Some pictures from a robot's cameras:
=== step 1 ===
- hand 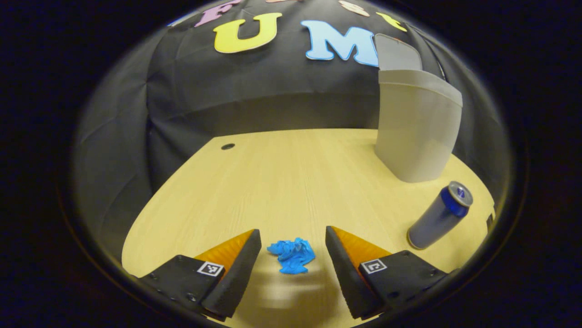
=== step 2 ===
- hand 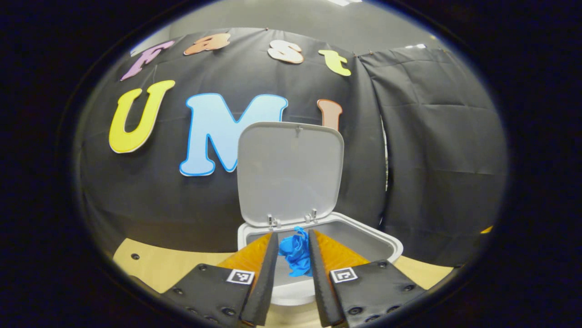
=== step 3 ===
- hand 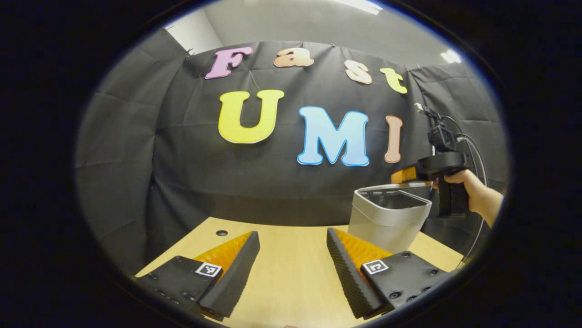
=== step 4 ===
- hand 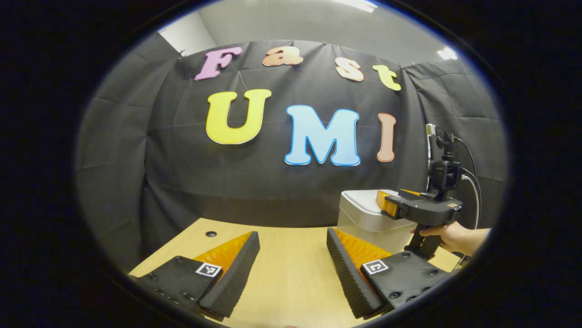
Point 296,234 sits 67.3 centimeters from the camera.
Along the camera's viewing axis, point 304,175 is 74.9 centimeters out.
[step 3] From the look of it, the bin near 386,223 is 26.6 centimeters from the camera.
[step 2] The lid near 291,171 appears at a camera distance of 28.0 centimeters.
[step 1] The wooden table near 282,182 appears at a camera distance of 35.3 centimeters.
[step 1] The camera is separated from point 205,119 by 62.0 centimeters.
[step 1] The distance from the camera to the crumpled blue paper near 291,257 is 16.6 centimeters.
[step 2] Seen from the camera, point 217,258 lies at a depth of 42.8 centimeters.
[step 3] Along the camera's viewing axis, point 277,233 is 67.1 centimeters out.
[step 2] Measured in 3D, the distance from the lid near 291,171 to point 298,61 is 79.7 centimeters.
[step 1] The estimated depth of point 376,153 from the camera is 44.0 centimeters.
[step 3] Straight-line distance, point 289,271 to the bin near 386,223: 37.5 centimeters.
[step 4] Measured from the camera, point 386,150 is 78.0 centimeters away.
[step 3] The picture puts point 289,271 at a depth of 39.2 centimeters.
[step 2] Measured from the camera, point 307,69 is 65.7 centimeters away.
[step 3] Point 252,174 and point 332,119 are 55.6 centimeters apart.
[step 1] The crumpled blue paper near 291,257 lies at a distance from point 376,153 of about 44.9 centimeters.
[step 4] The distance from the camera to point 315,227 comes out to 77.8 centimeters.
